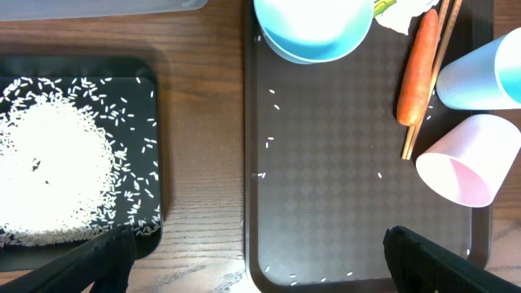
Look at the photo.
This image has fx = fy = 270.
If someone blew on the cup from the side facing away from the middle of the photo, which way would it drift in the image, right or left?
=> left
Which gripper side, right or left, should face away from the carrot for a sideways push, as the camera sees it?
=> left
